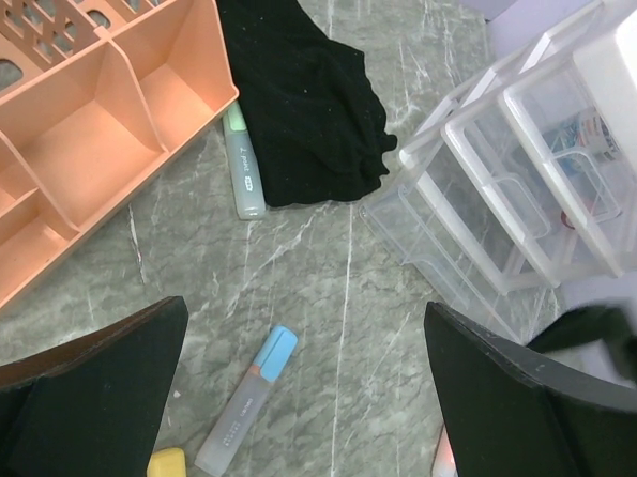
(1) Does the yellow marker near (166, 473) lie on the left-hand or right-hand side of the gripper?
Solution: left
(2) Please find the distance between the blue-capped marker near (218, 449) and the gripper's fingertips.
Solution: around 192 mm
